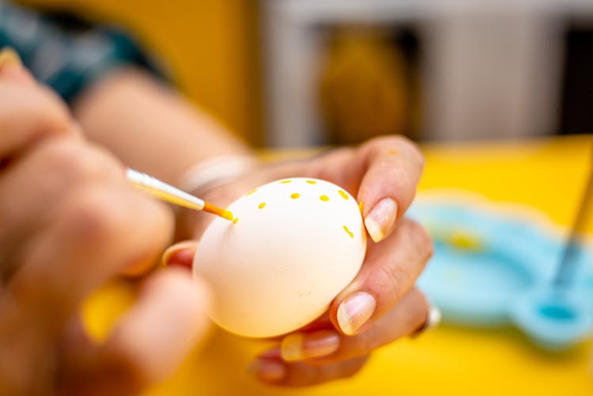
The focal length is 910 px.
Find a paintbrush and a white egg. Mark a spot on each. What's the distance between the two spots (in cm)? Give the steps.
Paintbrush: at (172, 194), depth: about 25.1 cm
White egg: at (281, 256), depth: about 25.8 cm
Difference across the image: about 3.4 cm
Depth difference = 25.8 - 25.1 = 0.7 cm
Straight-line distance = sqrt(difference across the image^2 + depth difference^2) = sqrt(3.4^2 + 0.7^2) = 3.5 cm
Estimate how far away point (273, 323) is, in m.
0.262
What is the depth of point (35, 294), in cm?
20.2
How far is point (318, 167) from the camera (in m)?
0.307
